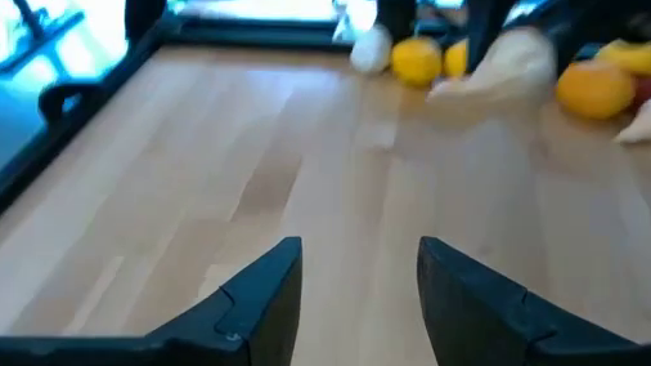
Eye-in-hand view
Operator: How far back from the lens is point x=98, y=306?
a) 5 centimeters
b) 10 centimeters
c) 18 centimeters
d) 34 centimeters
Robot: d
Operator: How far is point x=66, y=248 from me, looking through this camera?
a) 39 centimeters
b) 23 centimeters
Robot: a
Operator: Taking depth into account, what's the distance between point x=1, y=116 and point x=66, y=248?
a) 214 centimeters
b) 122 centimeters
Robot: a
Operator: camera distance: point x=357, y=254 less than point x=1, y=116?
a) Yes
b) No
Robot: a
